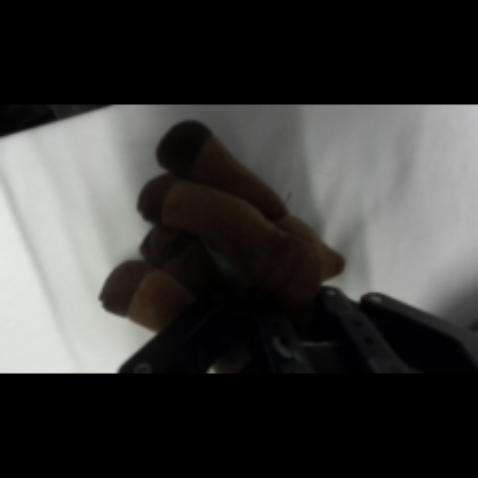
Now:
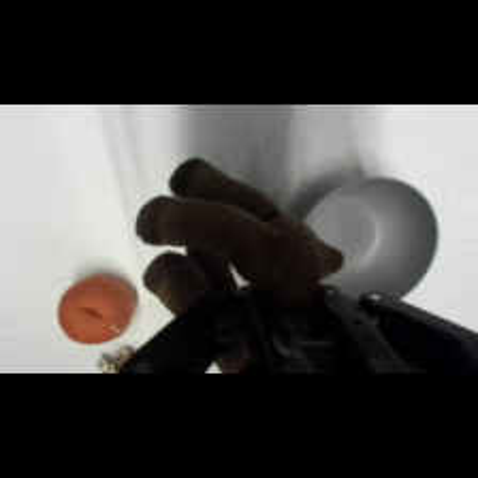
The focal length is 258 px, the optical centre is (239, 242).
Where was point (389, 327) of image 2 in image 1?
on the gripper
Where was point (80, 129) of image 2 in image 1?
out of view
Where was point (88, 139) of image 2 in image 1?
[2, 276]
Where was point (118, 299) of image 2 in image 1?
out of view
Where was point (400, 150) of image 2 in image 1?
out of view
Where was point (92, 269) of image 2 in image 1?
out of view
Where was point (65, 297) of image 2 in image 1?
out of view
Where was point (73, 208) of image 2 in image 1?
out of view
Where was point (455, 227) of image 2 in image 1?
out of view
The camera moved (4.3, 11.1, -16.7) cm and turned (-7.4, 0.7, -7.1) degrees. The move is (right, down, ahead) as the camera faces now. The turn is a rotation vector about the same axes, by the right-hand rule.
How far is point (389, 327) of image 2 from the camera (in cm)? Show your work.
Same point in image 1: it moves with the camera, so can't triangulate
Depth ≈ 11.0 cm
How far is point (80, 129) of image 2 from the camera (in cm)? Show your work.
Same point in image 1: out of view, so can't triangulate
Depth ≈ 31.7 cm
